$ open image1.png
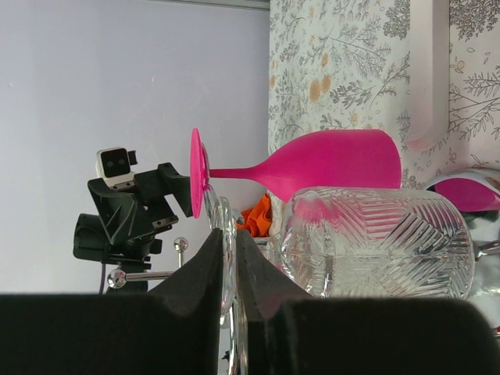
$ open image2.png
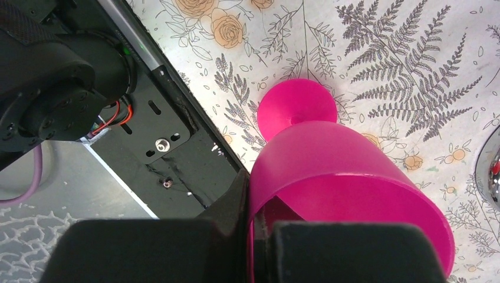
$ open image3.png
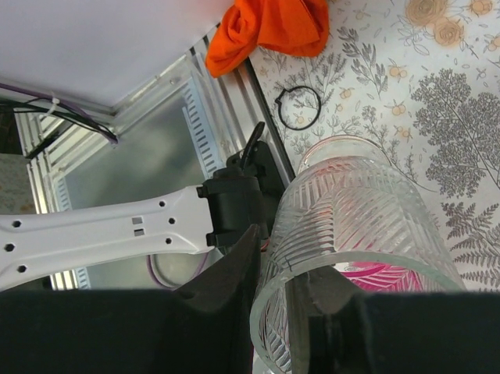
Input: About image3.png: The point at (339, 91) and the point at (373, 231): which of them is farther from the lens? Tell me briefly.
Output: the point at (339, 91)
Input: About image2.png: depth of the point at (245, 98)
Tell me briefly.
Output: Somewhere near 9.8in.
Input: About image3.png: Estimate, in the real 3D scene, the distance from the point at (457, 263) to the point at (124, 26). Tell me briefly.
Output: Estimated: 20.7in.
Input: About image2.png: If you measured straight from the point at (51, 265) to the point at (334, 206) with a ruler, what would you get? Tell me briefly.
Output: Estimated: 5.4in.
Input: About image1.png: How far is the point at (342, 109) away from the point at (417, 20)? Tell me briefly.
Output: approx 7.0in
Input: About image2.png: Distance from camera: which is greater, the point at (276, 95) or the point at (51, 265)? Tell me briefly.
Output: Looks like the point at (276, 95).
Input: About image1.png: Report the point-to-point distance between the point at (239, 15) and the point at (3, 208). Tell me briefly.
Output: ~28.3in
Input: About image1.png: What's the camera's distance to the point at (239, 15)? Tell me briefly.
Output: 32.5in, roughly.
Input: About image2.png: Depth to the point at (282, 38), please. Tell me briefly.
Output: Estimated at 8.8in.
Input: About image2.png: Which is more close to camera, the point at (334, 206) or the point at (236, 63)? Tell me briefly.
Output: the point at (334, 206)
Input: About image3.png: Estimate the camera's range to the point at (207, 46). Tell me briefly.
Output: Close to 21.7in.
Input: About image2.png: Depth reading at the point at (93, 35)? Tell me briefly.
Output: Depth: 8.6in.
